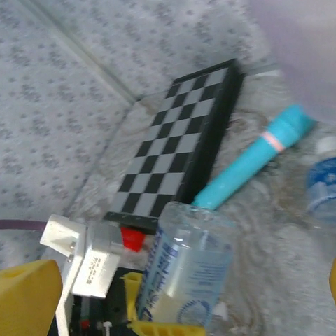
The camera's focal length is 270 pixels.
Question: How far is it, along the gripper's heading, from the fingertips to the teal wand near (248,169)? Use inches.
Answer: 10.6 inches.

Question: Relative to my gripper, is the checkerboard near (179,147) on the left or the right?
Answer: Left.

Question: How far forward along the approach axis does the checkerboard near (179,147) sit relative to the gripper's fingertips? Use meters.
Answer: 0.380 meters.

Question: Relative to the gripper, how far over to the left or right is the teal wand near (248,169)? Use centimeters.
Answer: Right 7.6 centimeters.

